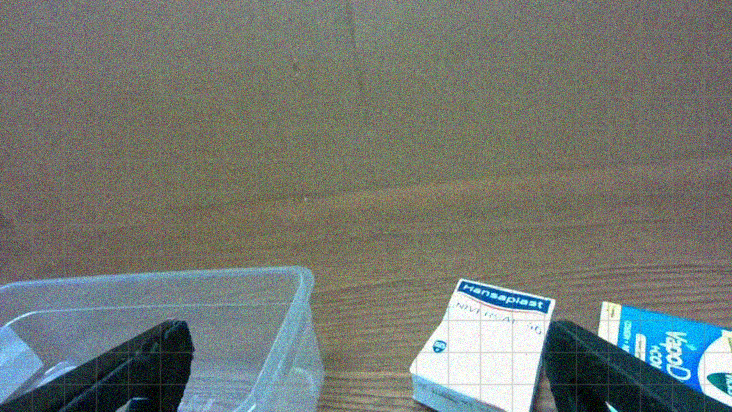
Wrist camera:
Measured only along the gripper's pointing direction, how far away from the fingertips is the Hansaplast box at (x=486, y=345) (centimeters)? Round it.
Something like 13cm.
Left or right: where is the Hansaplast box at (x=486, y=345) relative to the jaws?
Right, I think.
